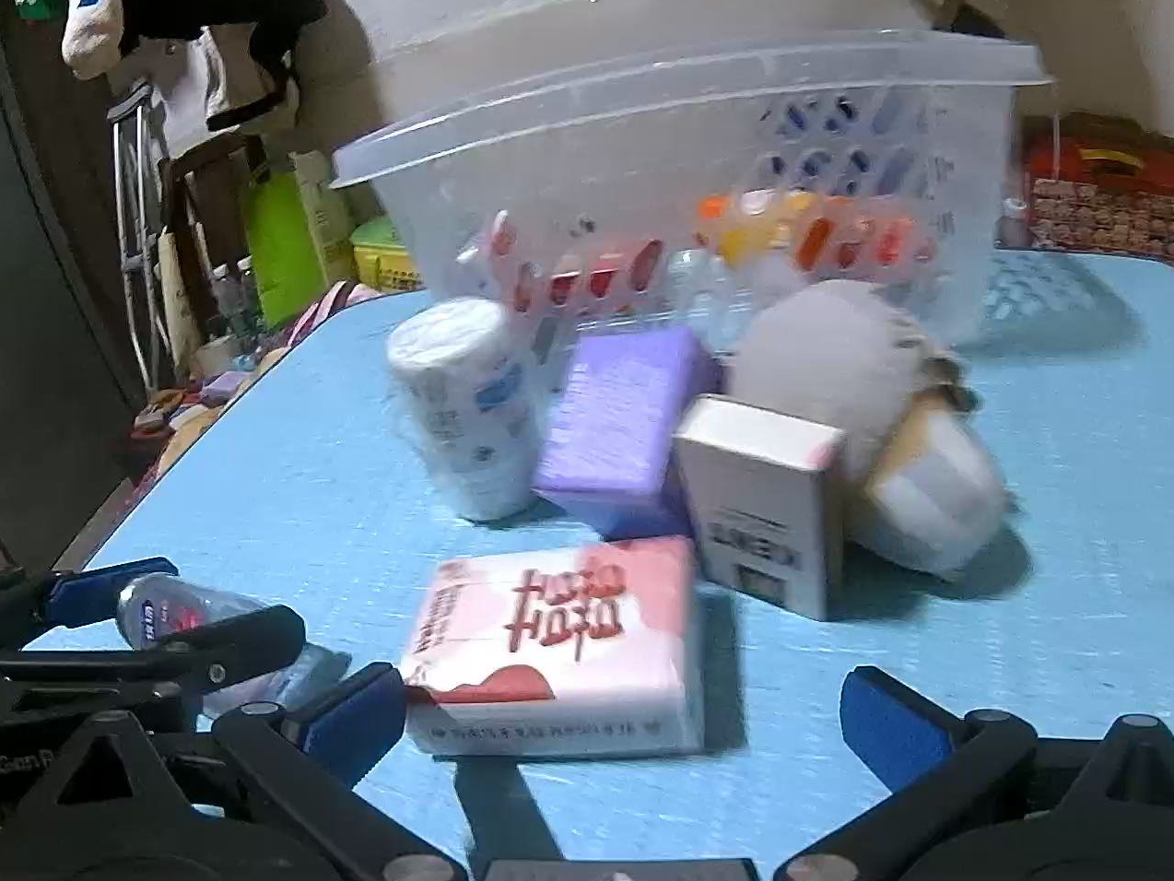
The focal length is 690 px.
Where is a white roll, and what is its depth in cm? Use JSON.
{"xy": [466, 408], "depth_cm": 19.4}
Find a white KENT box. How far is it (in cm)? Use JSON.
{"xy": [763, 500], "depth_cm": 14.8}
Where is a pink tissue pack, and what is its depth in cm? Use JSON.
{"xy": [558, 643], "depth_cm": 14.2}
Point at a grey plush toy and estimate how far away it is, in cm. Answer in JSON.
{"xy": [864, 390], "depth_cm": 14.7}
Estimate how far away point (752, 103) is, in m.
0.194
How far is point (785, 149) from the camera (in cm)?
20.7
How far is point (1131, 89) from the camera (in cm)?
61.5
